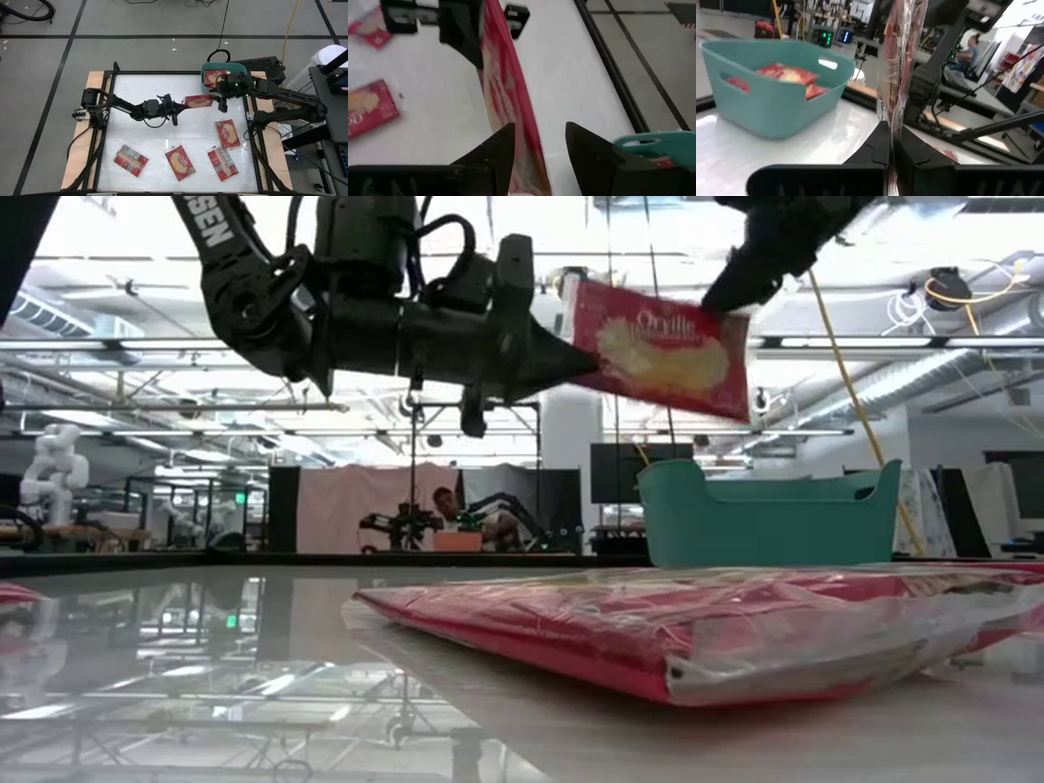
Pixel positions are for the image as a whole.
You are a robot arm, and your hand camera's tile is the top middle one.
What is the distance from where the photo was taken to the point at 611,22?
6.080 feet

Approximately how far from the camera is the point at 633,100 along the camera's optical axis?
15.36 inches

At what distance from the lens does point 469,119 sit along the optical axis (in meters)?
0.350

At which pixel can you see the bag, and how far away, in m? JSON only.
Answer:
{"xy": [505, 93], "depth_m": 0.128}

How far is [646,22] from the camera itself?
6.241 feet

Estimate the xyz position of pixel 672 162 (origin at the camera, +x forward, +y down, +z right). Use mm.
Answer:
(289, 105, 248)

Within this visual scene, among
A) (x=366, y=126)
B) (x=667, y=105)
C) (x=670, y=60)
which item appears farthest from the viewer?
(x=670, y=60)

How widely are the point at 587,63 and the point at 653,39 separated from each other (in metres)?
1.824

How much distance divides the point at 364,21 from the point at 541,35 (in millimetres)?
442

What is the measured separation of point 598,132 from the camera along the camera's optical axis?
36.5 centimetres

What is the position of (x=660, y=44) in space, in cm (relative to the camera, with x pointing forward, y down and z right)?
(174.9, -55.2, 138.3)

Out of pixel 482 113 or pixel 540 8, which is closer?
pixel 482 113

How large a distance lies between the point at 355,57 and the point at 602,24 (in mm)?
1994

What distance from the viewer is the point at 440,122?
341 mm

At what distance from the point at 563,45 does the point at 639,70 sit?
144.2 cm

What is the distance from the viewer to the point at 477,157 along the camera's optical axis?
63 millimetres

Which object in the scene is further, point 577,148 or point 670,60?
point 670,60

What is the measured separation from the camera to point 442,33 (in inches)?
8.47
